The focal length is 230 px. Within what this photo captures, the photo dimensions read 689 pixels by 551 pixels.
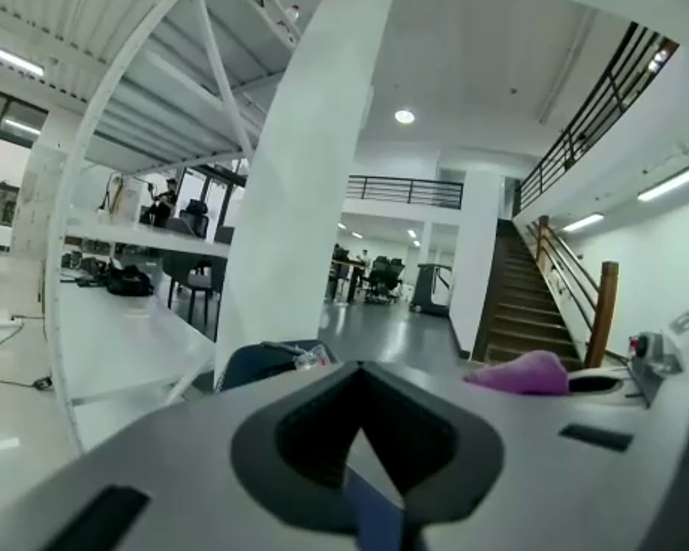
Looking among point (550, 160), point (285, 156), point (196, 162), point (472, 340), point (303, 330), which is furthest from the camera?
point (550, 160)

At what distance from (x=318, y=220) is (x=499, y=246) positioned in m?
2.014

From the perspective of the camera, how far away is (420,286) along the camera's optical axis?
4157mm

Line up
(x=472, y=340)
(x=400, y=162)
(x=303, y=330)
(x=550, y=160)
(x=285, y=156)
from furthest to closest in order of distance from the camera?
(x=400, y=162), (x=550, y=160), (x=472, y=340), (x=303, y=330), (x=285, y=156)

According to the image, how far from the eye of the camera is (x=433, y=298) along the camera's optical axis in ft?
13.153

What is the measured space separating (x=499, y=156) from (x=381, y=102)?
3.190 m

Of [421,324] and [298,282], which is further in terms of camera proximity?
[421,324]

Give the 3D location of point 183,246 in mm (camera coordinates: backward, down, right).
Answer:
(-519, -67, -416)

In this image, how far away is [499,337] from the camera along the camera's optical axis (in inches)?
83.89

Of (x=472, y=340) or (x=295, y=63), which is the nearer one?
(x=295, y=63)

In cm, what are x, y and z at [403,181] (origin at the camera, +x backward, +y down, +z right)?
(-547.1, -244.7, 153.9)

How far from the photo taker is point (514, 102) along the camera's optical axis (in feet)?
10.820

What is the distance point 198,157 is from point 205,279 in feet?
2.653

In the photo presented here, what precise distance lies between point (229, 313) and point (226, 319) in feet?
0.071

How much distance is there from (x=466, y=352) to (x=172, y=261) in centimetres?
260.0

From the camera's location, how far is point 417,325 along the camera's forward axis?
125.79 inches

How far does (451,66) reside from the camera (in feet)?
9.972

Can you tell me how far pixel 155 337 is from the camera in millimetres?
722

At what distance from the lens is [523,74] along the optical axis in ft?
8.251

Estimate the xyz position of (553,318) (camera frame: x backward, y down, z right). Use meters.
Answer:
(-2.208, 0.608, 2.610)

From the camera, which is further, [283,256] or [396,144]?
[396,144]

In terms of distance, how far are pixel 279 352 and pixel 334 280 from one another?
3.633 meters

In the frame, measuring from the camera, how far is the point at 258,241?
584 millimetres
